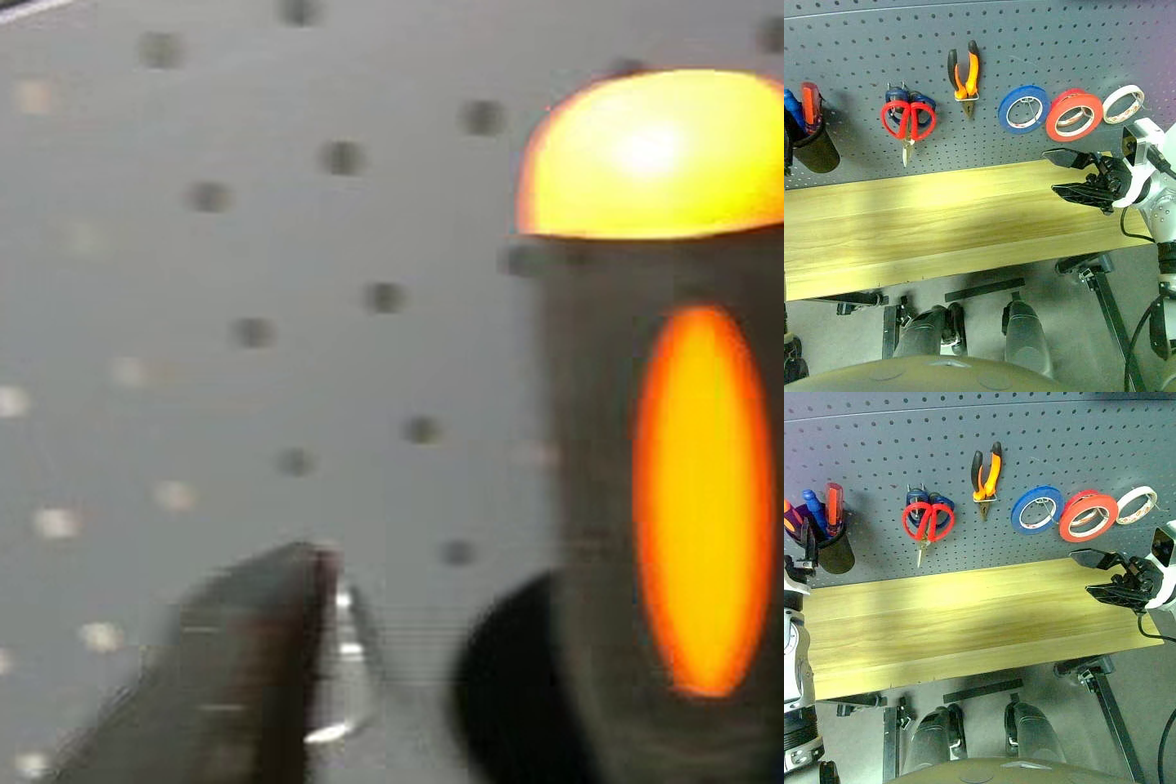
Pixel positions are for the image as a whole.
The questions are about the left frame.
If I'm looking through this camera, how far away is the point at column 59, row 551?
~22.0 centimeters

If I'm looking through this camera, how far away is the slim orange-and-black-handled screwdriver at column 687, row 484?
~8.4 centimeters

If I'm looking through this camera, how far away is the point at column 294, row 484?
~21.1 centimeters

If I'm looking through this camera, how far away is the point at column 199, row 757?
~6.7 centimeters

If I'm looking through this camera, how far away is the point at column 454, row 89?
~19.0 centimeters

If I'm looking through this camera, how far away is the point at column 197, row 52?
~19.4 centimeters

